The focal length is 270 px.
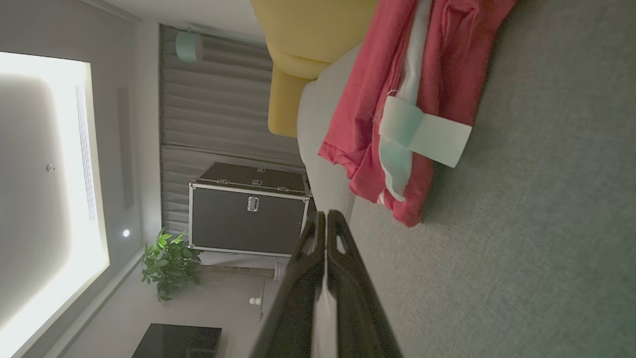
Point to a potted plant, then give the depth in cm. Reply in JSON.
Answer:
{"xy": [168, 262], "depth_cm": 305.7}

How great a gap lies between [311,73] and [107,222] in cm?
289.3

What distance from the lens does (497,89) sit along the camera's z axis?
15.9cm

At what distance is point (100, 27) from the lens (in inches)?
104.51

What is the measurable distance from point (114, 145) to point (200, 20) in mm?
1695

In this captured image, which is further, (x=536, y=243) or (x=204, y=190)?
(x=204, y=190)

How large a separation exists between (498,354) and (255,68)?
12.066 feet

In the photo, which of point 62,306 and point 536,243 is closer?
point 536,243

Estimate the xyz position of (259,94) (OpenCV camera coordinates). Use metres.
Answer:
(-0.726, -1.048, 3.487)

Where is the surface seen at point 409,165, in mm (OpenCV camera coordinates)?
(60, -9, 180)

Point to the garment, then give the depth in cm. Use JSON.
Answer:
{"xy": [428, 87], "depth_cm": 17.2}

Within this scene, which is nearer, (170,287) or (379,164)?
(379,164)

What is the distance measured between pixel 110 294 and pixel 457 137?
12.918 feet

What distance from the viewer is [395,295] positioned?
0.749ft

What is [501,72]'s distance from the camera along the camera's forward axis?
0.16 meters

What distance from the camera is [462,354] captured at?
14.8 cm

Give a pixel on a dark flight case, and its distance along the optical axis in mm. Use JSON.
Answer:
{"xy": [248, 209], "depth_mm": 2720}

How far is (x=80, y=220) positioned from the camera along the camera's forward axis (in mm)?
2583

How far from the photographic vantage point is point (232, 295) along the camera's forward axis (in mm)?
3250

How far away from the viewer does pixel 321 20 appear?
0.69 meters
